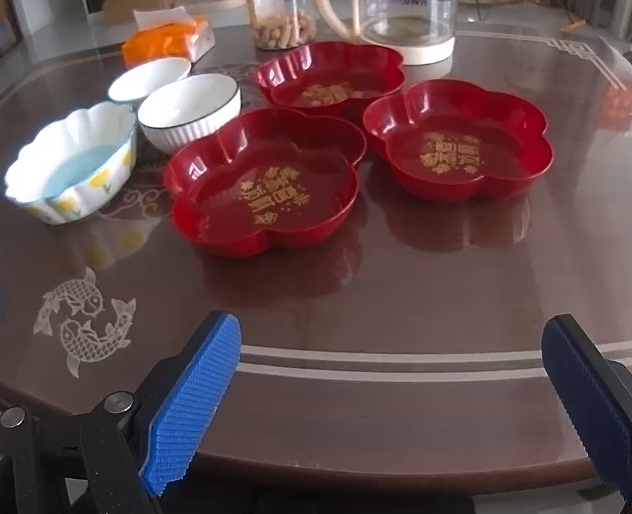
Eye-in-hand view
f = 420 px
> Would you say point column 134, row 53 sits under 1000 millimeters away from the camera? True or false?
True
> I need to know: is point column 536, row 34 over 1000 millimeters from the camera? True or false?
False
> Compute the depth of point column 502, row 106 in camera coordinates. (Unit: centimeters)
38.1 centimeters
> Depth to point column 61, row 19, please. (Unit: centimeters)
342.1 centimeters
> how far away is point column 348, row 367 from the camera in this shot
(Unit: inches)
10.3 inches
